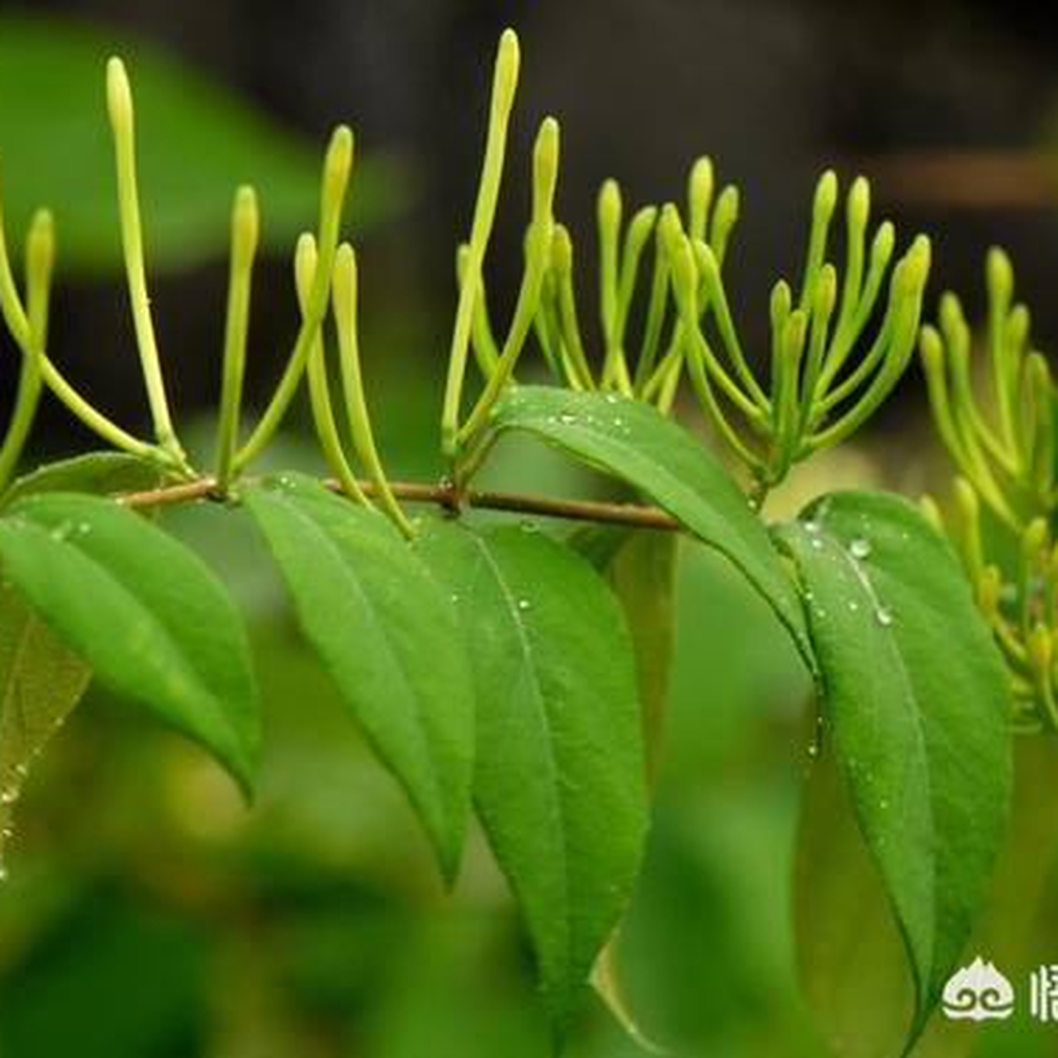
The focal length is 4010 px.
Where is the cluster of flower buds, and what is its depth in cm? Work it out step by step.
Location: (693, 310)
Edges: (462, 260), (913, 355)
Apparent span = √((913 - 462)² + (355 - 260)²) = 461 px
Physical span ≈ 4.8 cm
Depth = focal length × physical span / apparent span = 4010 × 4.8 / 461 = 41.8 cm
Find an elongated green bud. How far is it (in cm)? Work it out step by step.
Location: (136, 251)
Edges: (111, 57), (173, 457)
Apparent span = √((173 - 111)² + (457 - 57)²) = 405 px
Physical span ≈ 4.0 cm
Depth = focal length × physical span / apparent span = 4010 × 4.0 / 405 = 39.6 cm
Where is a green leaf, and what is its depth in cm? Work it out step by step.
Location: (907, 718)
Edges: (868, 493), (918, 1028)
Apparent span = √((918 - 868)² + (1028 - 493)²) = 537 px
Physical span ≈ 5.4 cm
Depth = focal length × physical span / apparent span = 4010 × 5.4 / 537 = 40.3 cm
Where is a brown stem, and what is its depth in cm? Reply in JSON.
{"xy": [204, 493], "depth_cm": 40.2}
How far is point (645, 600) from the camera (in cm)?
45.5
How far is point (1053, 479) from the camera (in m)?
0.481
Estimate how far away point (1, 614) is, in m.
0.412
